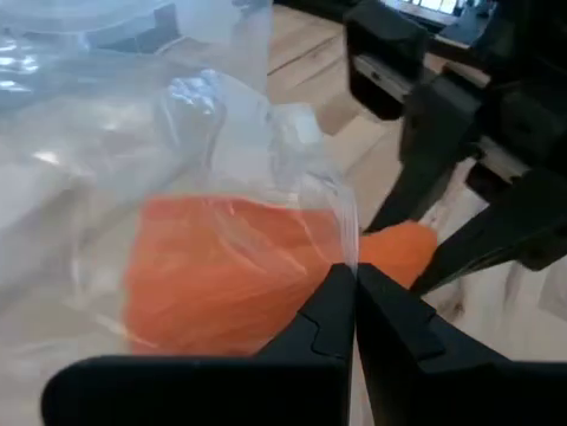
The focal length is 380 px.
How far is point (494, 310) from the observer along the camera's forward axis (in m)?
0.256

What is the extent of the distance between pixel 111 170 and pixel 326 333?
308 millimetres

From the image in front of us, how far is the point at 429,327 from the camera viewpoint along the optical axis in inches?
2.60

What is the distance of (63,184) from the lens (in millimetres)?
324

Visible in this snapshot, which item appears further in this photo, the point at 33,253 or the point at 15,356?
the point at 33,253

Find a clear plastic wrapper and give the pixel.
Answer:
(163, 154)

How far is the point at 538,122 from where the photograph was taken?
143 mm

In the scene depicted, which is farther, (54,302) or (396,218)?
(54,302)

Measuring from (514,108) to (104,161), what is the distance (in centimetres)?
30.9

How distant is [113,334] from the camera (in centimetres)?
23.6

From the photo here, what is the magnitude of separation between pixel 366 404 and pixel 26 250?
0.834 feet

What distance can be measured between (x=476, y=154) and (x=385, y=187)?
170 mm

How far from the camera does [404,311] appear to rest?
0.073m

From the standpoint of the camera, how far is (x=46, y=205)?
310 mm

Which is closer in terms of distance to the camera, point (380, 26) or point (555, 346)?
point (380, 26)

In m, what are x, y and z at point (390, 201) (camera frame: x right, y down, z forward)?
(0.047, -0.005, 0.166)

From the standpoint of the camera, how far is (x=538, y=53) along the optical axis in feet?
0.447

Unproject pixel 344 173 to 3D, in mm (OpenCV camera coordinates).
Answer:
(57, -36, 351)
